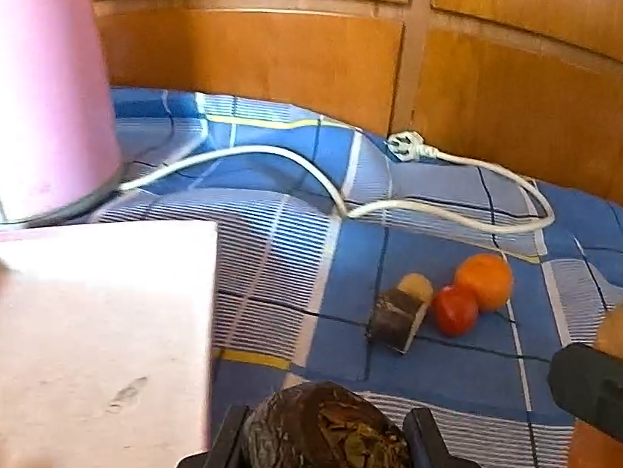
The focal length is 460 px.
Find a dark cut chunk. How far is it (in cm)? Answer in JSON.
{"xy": [396, 319], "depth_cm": 24.6}
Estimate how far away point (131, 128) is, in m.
0.46
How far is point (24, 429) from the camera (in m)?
0.18
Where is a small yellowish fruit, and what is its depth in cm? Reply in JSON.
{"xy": [416, 285], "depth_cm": 27.7}
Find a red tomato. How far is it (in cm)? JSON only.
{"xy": [456, 310], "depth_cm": 26.9}
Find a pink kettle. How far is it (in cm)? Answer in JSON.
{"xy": [33, 75], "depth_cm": 24.7}
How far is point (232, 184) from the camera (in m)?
0.36
